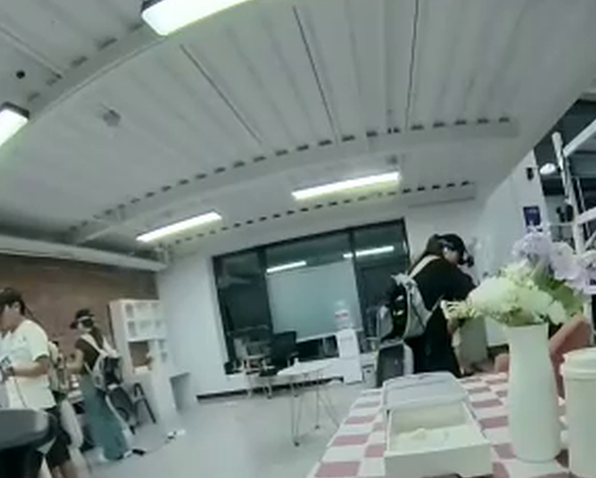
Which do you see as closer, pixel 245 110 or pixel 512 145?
pixel 245 110

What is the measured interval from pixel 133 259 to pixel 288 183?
3.034 metres

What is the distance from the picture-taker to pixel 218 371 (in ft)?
17.023

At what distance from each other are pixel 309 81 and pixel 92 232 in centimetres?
367.5

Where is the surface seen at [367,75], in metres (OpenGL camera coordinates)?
(0.517, 1.386, -2.593)

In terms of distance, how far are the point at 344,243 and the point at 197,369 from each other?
3.421 metres

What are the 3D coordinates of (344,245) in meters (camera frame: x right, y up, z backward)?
(0.767, -0.088, -5.273)

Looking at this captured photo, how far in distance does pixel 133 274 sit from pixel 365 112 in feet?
16.187

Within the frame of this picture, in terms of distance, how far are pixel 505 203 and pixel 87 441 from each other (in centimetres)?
710.0

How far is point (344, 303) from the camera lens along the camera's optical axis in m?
5.044

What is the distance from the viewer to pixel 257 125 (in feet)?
10.447

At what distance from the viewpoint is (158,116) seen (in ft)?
9.198

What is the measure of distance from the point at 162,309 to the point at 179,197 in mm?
2669

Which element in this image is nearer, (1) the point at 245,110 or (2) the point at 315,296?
(1) the point at 245,110

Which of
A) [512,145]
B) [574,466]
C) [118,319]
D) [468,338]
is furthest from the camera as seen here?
[118,319]

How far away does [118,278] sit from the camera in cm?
546.7

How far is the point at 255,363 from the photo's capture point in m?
5.129

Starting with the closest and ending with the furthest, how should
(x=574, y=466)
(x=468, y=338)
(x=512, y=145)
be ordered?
(x=574, y=466) → (x=512, y=145) → (x=468, y=338)

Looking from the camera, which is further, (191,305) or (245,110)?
(191,305)

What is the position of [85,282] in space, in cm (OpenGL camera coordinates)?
(-341.8, -50.0, -478.3)

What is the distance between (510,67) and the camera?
233.3 centimetres

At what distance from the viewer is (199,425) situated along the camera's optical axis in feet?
12.222

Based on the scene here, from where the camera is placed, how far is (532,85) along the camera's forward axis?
2.508 metres
